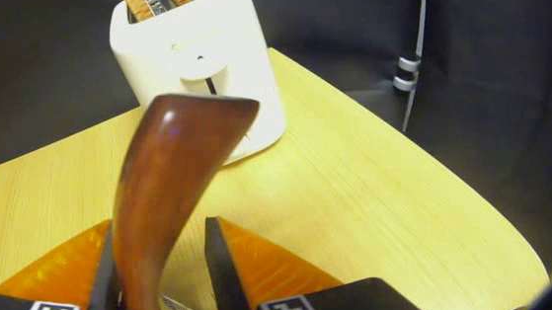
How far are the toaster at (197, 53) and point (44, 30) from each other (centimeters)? roughly 22.4 cm
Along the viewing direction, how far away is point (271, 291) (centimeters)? roughly 9.7 cm
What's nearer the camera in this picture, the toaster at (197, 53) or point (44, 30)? the toaster at (197, 53)
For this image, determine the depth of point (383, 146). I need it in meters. roughly 0.291 m
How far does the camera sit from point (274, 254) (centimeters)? roughly 12.4 cm
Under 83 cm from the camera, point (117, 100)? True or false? true
